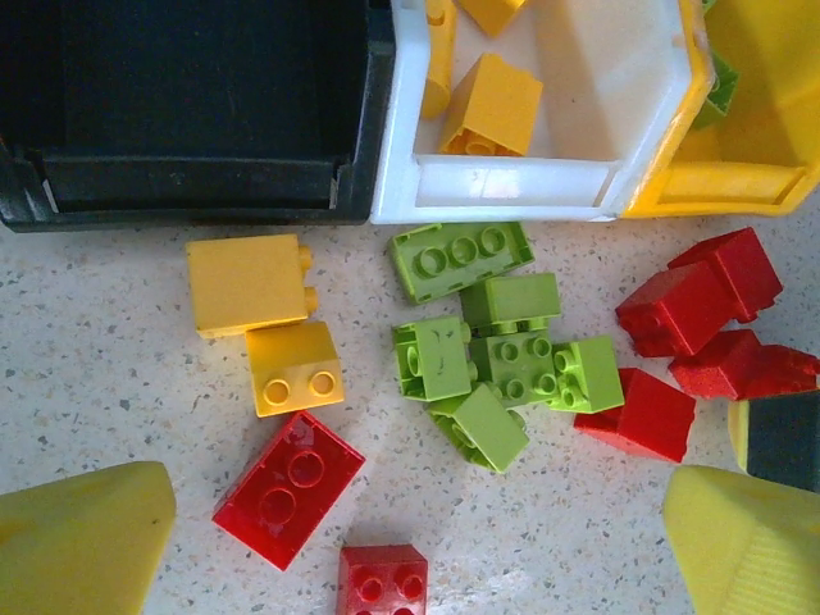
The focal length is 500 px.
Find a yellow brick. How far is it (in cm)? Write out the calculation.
Position in the image: (246, 281)
Endpoints: (191, 290), (303, 278)
Apparent span = sqrt((303 - 191)**2 + (290 - 278)**2) = 113 px
Real span ~ 3.8 cm
Depth = focal length * real span / apparent span = 500 * 3.8 / 113 = 16.8 cm
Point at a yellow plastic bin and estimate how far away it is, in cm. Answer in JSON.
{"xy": [745, 146], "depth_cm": 28.5}
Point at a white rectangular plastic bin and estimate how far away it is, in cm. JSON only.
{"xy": [610, 60], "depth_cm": 21.9}
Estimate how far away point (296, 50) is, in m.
0.222
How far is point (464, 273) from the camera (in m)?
0.230
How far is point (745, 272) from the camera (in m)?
0.253
